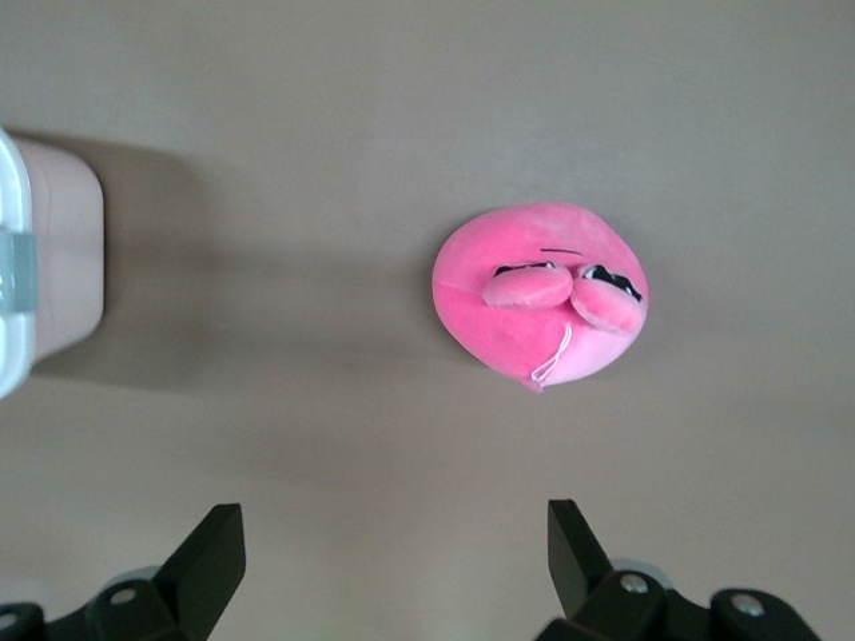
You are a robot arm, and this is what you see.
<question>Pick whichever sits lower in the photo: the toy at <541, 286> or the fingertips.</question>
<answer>The fingertips</answer>
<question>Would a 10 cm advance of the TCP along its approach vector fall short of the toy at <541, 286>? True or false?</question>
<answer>True</answer>
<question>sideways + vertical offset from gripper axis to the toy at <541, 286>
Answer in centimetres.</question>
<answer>8.7 cm right and 6.2 cm up</answer>
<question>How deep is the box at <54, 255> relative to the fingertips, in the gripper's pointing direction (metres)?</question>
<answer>0.283 m</answer>
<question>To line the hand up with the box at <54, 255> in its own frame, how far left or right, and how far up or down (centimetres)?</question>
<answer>30.5 cm left and 8.5 cm up</answer>
